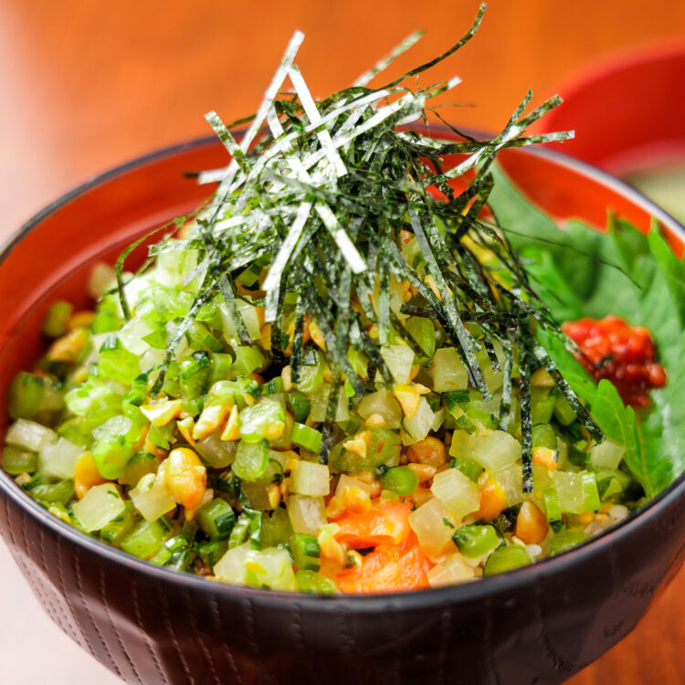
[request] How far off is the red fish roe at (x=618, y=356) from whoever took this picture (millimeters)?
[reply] 236 mm.
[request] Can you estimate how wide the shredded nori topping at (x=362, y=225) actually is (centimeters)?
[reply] I'd estimate 7 cm.
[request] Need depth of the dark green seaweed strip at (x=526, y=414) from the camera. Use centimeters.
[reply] Estimated at 21 cm.
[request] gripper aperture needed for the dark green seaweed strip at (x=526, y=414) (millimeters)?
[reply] roughly 2 mm
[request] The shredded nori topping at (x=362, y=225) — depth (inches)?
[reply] The camera is 8 in from the shredded nori topping at (x=362, y=225).
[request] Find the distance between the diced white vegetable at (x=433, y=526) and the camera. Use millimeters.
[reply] Around 195 mm.
